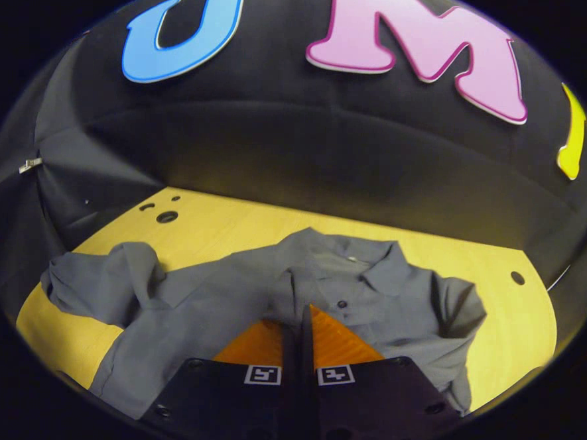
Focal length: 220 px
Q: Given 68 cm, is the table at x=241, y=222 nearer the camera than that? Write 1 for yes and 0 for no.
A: 1
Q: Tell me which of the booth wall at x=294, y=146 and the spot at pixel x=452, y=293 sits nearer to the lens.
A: The spot at pixel x=452, y=293
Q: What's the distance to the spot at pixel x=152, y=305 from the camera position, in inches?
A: 8.5 in
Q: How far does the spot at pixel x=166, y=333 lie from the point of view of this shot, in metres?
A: 0.191 m
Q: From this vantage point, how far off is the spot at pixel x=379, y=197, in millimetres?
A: 378 mm
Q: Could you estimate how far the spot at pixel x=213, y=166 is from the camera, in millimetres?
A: 412 mm
